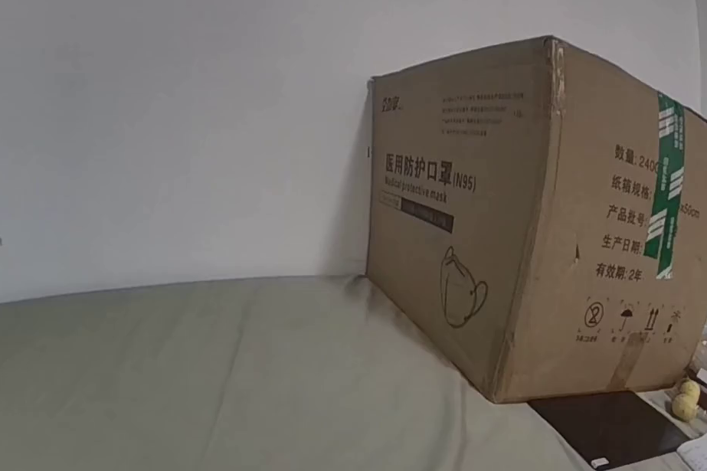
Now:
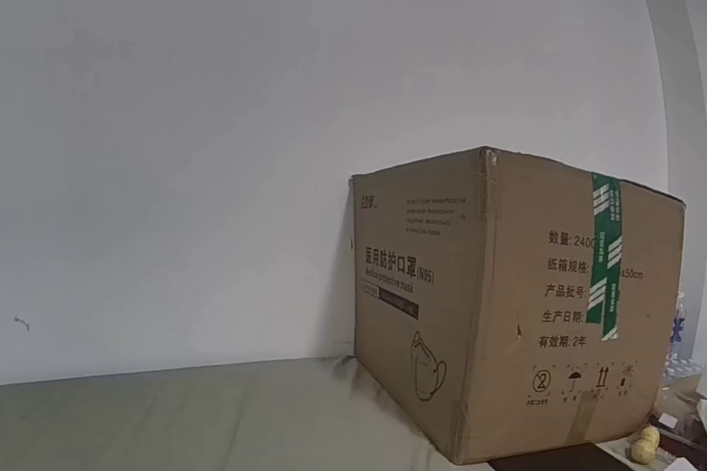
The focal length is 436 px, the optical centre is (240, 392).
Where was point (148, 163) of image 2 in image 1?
[139, 55]
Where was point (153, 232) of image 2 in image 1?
[143, 131]
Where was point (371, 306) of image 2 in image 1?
[391, 219]
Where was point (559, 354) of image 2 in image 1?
[614, 287]
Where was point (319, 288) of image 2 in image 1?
[330, 199]
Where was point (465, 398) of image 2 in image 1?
[511, 326]
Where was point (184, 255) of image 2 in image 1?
[178, 157]
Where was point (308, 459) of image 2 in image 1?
[324, 388]
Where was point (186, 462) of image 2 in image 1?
[178, 389]
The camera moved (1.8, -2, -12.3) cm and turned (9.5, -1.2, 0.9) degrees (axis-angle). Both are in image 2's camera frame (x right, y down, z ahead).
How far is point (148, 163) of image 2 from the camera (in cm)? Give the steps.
Match in image 1: (139, 55)
Lens distortion: too large to triangulate
Depth ≈ 99.6 cm
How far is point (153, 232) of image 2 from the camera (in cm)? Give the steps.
Match in image 1: (143, 131)
Lens distortion: too large to triangulate
Depth ≈ 106.5 cm
